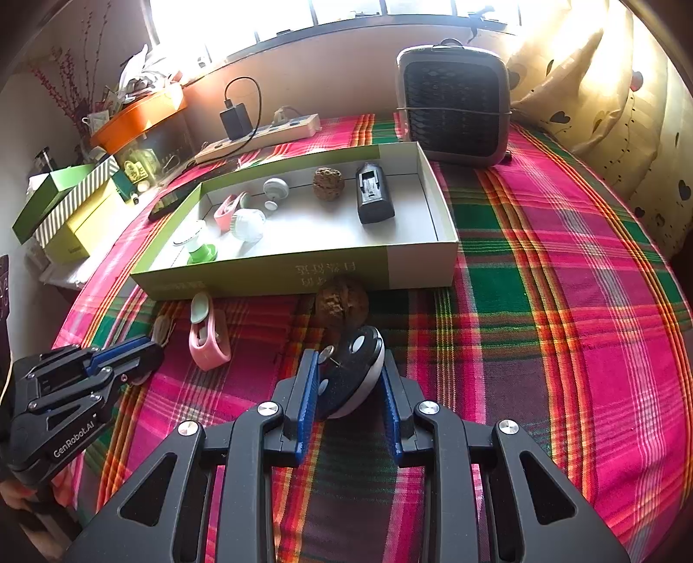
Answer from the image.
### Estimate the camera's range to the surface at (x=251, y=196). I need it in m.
Estimated at 0.270 m.

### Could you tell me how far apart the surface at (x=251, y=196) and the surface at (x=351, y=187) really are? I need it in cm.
Just about 11.4 cm.

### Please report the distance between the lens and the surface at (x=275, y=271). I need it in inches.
The surface at (x=275, y=271) sits about 5.9 in away.

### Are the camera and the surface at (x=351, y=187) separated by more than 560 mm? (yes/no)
no

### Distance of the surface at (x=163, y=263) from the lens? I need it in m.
Looks like 0.208 m.

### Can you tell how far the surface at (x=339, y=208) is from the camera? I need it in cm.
Its depth is about 21.9 cm.

